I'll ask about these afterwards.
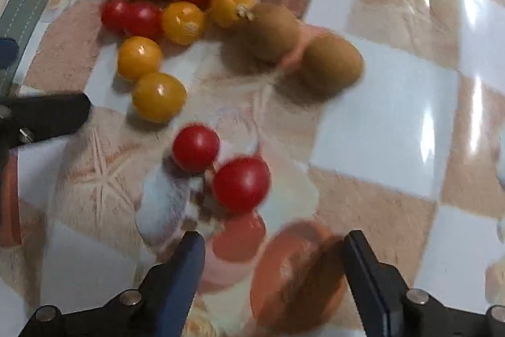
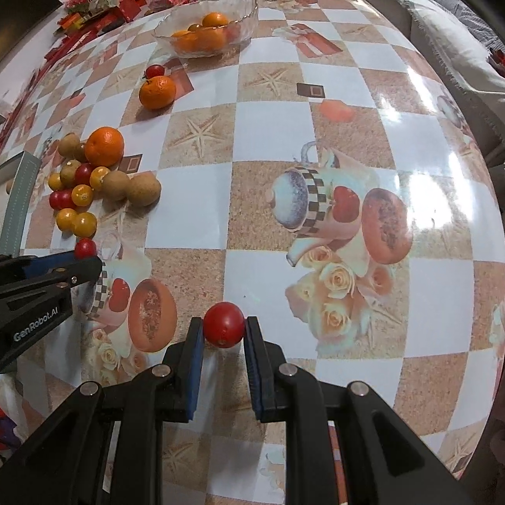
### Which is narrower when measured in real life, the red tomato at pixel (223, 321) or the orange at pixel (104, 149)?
the red tomato

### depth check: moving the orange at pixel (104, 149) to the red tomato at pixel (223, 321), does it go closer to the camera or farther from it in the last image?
closer

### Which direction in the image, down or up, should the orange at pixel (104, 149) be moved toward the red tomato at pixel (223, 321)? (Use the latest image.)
down

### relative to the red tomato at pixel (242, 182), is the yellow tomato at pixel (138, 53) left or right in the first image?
left

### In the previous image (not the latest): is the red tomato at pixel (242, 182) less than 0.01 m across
no

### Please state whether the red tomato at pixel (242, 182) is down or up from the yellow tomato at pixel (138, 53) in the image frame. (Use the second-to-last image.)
down

